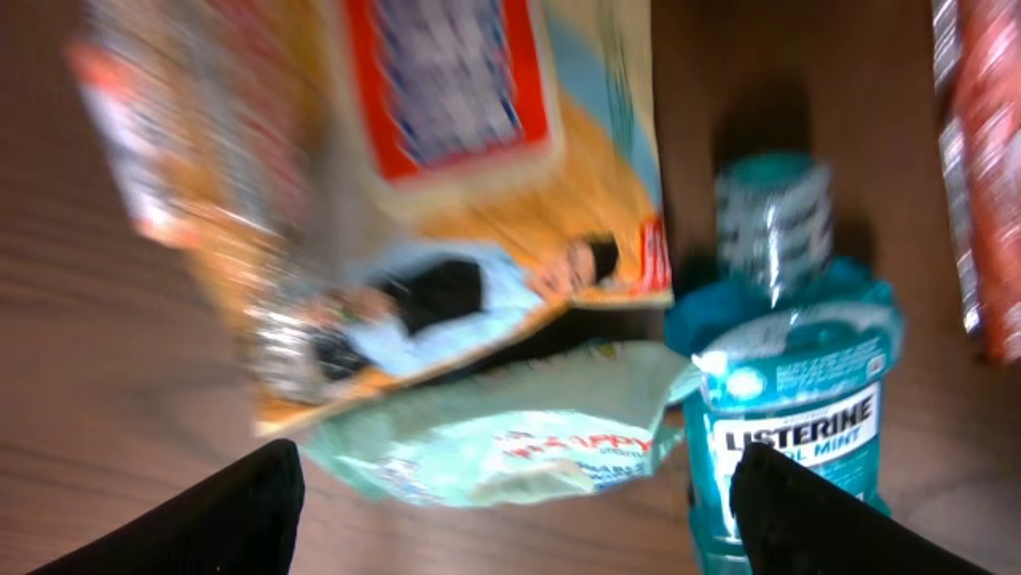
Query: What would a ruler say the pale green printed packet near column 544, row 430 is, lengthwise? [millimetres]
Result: 100
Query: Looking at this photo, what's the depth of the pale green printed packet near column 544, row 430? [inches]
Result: 5.8
